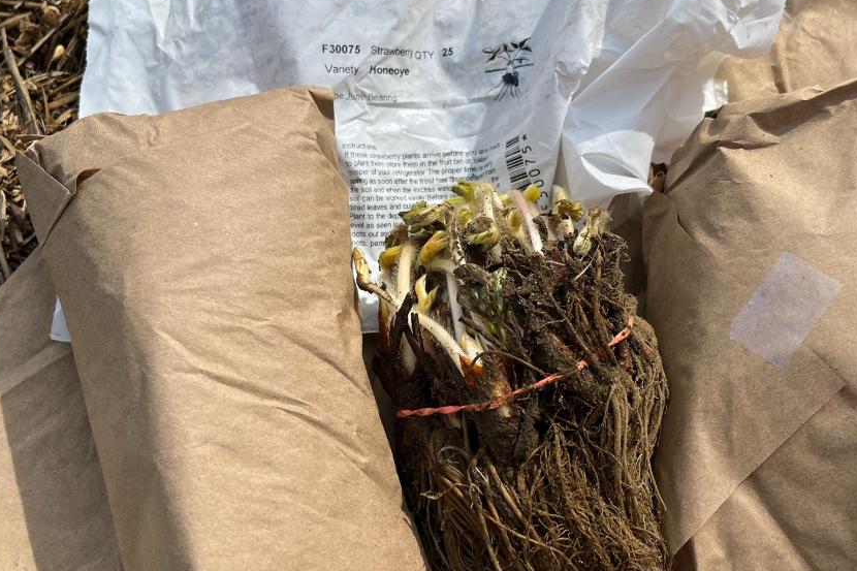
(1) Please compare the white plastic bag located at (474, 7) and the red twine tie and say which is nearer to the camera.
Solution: The red twine tie
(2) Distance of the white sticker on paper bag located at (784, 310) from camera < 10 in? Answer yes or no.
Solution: No
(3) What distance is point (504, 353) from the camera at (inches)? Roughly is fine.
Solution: 18 in
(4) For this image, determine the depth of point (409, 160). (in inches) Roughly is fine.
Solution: 21 in
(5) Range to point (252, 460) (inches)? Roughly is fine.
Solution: 17 in
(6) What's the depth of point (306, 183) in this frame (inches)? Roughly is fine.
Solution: 18 in
